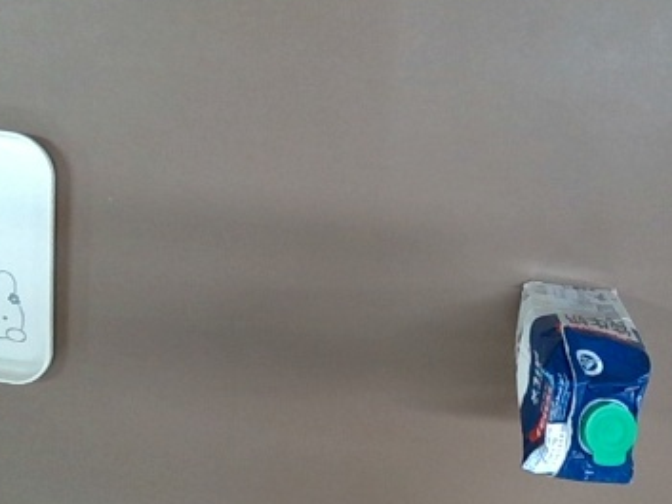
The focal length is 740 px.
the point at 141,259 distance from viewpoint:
64.8 cm
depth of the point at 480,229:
58.1 cm
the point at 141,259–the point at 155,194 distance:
5.7 cm
